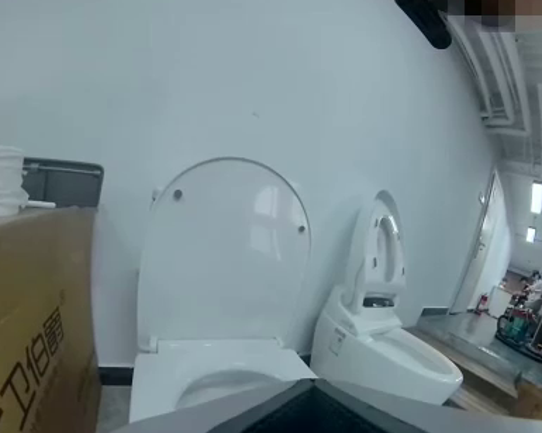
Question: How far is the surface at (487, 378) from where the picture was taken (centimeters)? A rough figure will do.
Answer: 66 cm

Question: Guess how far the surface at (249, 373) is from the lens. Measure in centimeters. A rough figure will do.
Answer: 36 cm

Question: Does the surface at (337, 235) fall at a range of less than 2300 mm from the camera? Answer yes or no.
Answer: yes

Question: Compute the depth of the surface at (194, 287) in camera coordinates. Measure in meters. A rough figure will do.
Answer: 0.40 m

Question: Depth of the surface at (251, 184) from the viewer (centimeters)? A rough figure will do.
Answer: 45 cm

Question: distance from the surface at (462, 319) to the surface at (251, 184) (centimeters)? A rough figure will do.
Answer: 320 cm

